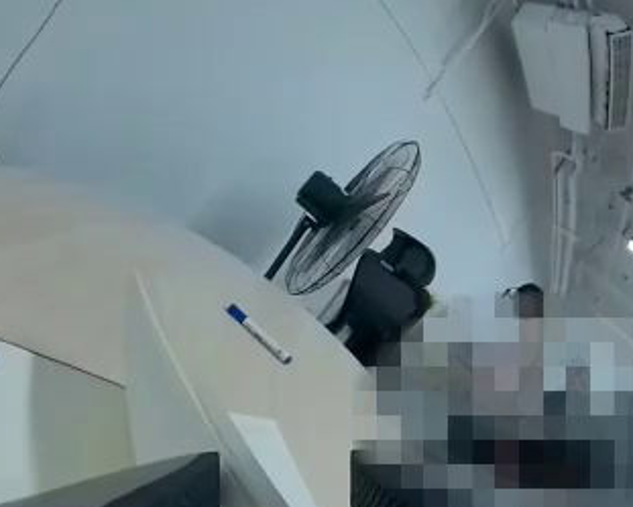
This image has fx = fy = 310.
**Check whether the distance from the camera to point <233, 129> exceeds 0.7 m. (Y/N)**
Y

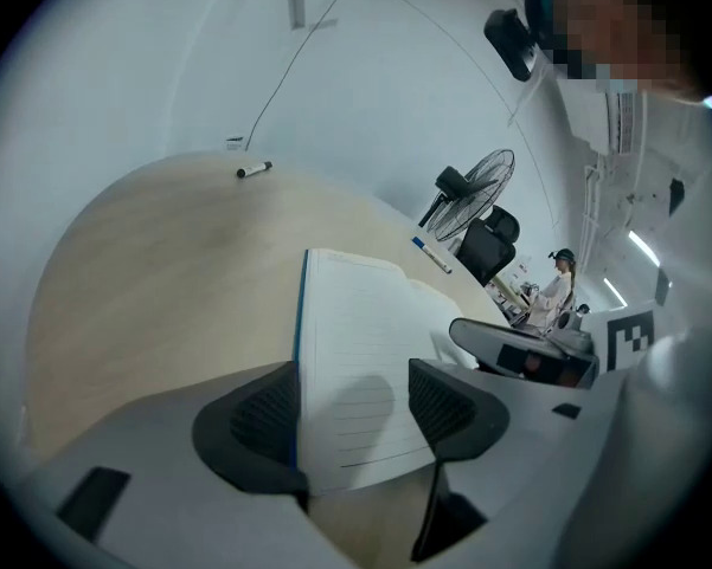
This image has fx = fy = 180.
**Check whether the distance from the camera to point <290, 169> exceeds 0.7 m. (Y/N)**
N

